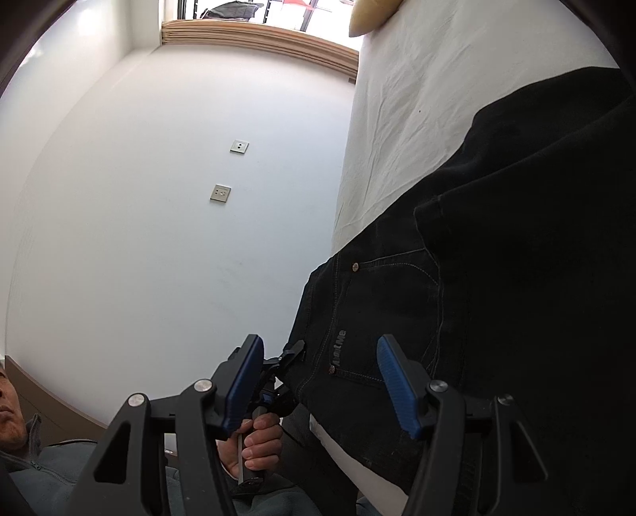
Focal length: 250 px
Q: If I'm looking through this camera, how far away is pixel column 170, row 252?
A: About 102.1 centimetres.
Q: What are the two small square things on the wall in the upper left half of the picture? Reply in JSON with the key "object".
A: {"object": "wall outlets"}
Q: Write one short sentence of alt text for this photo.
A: A gripper with blue-padded jaws faces black pants laid on a white sheet, with a person's hand below.
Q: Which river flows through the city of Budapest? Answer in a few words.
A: The Danube
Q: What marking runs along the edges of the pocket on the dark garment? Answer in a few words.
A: Lines of pale stitching
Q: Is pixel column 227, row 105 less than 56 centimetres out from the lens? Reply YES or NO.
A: NO.
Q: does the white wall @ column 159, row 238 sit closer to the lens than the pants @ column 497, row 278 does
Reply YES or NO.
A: NO.
